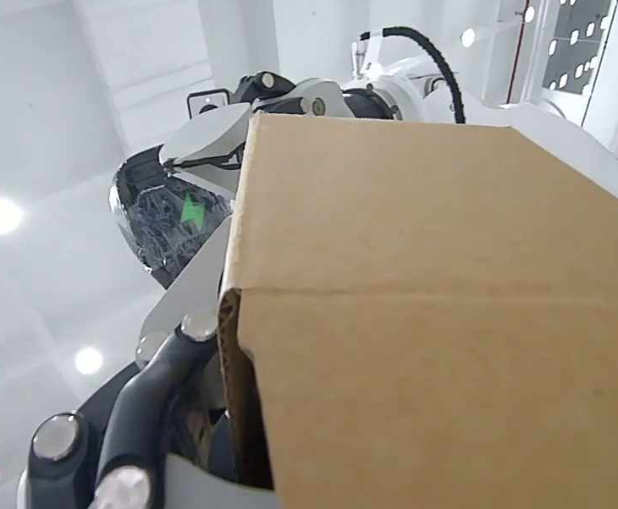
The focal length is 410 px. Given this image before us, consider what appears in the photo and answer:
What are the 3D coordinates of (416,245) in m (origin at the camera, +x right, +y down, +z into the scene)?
(0.019, -0.001, 0.077)

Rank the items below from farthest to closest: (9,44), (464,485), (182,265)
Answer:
(9,44)
(182,265)
(464,485)

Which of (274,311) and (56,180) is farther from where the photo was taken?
(56,180)

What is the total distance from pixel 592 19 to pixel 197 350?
25.055 ft

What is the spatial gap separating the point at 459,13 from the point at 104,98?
15.289 ft

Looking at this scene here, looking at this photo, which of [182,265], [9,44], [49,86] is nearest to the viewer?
[182,265]

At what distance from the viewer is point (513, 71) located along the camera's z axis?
6482 mm

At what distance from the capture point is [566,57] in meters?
5.999

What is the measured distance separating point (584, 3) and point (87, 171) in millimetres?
6994

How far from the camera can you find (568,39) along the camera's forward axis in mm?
5886

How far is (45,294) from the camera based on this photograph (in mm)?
3998

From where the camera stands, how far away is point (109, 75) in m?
3.293

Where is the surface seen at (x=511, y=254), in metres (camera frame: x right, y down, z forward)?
(0.038, 0.000, 0.077)

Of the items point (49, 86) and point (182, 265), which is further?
point (49, 86)

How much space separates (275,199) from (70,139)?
4.184m

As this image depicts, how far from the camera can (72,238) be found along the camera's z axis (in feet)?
12.805

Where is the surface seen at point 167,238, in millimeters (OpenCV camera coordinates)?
(-190, -19, 522)

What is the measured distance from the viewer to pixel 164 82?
3.599 m

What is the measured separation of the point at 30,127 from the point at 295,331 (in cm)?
416.6

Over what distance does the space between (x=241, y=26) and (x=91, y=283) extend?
312.8cm

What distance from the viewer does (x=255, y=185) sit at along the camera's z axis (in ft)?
0.289

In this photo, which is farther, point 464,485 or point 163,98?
point 163,98

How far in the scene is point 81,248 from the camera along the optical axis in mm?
4010
